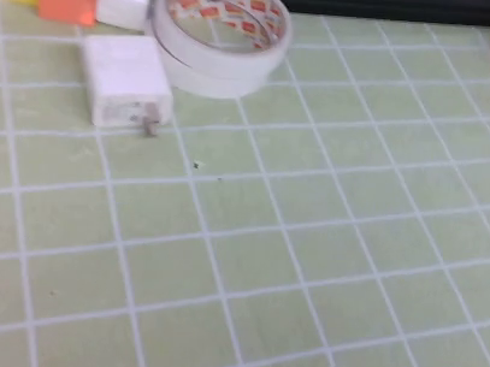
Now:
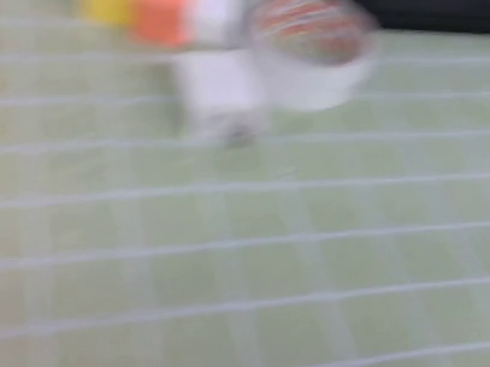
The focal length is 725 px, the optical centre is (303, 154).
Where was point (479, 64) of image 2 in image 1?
[398, 52]
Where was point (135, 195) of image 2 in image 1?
[31, 190]
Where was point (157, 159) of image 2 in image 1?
[56, 150]
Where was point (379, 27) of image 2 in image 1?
[298, 12]
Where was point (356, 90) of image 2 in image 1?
[272, 78]
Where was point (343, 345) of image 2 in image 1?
[244, 347]
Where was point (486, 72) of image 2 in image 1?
[405, 60]
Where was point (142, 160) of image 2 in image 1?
[41, 152]
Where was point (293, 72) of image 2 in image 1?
[204, 60]
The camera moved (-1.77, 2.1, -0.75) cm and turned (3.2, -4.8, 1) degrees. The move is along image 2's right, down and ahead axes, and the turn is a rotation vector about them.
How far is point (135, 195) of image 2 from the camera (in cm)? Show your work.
Match in image 1: (31, 190)
Lens distortion: small
Corrected for the turn = (31, 190) rotated by (-3.2, 4.8, -1) degrees = (98, 233)
Parallax in y = 233 − 195 = 38 px
Pixels from centre = 233 − 154 = 79 px
Depth = (focal length × move down − pixels from centre × move ahead) / parallax = (725 × 2.1 − 79 × (-0.75)) / 38 = (1522.5 − (-59.25)) / 38 = 1581.75 / 38 = 41.6 cm
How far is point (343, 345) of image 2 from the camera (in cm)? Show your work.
Match in image 1: (244, 347)
Lens distortion: small
Corrected for the turn = (244, 347) rotated by (-3.2, 4.8, -1) degrees = (308, 391)
Parallax in y = 391 − 345 = 46 px
Pixels from centre = 391 − 154 = 237 px
Depth = (focal length × move down − pixels from centre × move ahead) / parallax = (725 × 2.1 − 237 × (-0.75)) / 46 = (1522.5 − (-177.75)) / 46 = 1700.25 / 46 = 37.0 cm
